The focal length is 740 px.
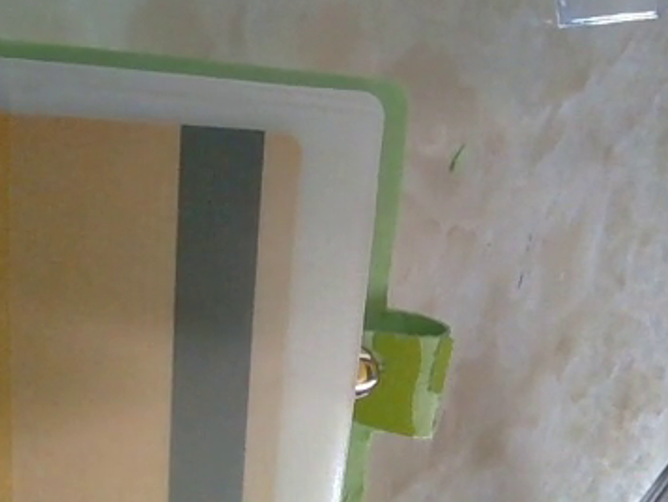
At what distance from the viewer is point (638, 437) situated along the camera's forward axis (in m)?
0.462

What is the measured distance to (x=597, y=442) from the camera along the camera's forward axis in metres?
0.397

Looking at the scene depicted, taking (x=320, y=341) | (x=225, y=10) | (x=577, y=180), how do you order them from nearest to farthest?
(x=320, y=341)
(x=225, y=10)
(x=577, y=180)

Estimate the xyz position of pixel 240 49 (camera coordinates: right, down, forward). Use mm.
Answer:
(-18, -39, 148)

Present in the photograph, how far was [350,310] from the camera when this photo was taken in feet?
0.405

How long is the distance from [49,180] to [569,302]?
0.863 ft

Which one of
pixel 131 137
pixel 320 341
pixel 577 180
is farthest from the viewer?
pixel 577 180

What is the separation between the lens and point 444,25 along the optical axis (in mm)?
203

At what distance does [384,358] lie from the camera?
129 mm

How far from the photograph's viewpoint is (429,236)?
0.713ft

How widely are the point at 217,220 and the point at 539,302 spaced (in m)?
0.209

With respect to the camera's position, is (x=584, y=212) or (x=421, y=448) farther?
(x=584, y=212)

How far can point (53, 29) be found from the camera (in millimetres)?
117

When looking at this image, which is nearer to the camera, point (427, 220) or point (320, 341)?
point (320, 341)

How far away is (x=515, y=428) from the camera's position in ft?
0.981

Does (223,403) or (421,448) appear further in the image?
(421,448)

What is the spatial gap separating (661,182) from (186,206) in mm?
342

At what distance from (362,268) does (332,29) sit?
0.228 feet

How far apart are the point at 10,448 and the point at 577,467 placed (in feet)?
1.091

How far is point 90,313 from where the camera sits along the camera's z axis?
0.104 meters

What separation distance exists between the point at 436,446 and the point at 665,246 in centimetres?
23.8

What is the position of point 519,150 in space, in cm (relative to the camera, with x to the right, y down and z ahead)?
(6.2, -3.3, 25.2)

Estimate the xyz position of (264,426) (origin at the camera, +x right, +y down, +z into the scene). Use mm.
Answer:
(-11, 29, 120)
